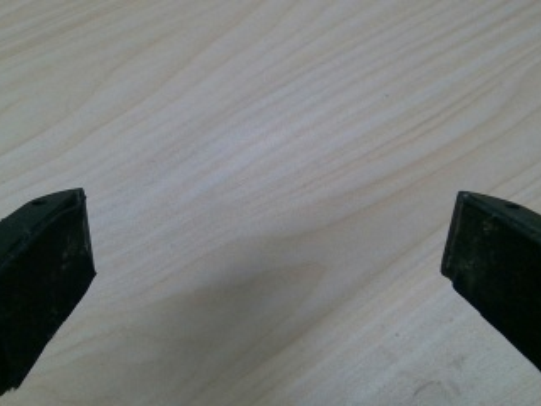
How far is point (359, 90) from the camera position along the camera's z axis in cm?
18.5

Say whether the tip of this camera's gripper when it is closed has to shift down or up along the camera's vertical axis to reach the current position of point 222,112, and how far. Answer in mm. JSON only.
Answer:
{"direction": "up", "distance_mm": 45}

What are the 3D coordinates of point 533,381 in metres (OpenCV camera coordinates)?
(0.103, 0.071, 0.153)

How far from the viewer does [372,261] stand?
16.0 cm

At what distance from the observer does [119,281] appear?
14.8 centimetres

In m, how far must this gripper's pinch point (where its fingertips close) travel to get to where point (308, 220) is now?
0.05

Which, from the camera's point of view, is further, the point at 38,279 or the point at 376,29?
the point at 376,29

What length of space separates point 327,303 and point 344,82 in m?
0.11

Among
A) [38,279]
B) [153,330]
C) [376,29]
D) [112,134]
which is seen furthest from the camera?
[376,29]

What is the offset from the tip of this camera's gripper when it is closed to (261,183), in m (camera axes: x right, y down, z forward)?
(-0.006, -0.011, 0.054)

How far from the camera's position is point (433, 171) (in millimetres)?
175

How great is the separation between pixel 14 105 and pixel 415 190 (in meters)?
0.19

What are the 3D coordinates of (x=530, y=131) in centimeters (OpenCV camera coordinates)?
(12.5, -3.5, 18.6)

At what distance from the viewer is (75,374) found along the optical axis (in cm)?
13.7

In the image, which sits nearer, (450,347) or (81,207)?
(81,207)

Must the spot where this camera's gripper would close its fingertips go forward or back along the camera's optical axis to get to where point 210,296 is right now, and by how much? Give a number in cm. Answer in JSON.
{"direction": "forward", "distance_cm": 3.8}

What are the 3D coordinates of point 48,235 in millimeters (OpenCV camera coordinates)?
(-46, 7, 72)

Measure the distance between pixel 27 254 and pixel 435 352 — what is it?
15.0cm

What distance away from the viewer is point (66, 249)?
0.08 metres

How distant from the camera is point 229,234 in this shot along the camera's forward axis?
0.520 feet

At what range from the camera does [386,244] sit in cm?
16.3

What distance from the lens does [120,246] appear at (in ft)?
0.50

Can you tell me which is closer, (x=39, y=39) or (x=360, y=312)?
(x=360, y=312)

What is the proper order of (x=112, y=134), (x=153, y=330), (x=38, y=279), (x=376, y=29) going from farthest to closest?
(x=376, y=29), (x=112, y=134), (x=153, y=330), (x=38, y=279)

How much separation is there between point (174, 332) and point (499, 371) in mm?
130

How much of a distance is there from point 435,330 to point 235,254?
8.7cm

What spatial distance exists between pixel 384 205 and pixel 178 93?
0.11 metres
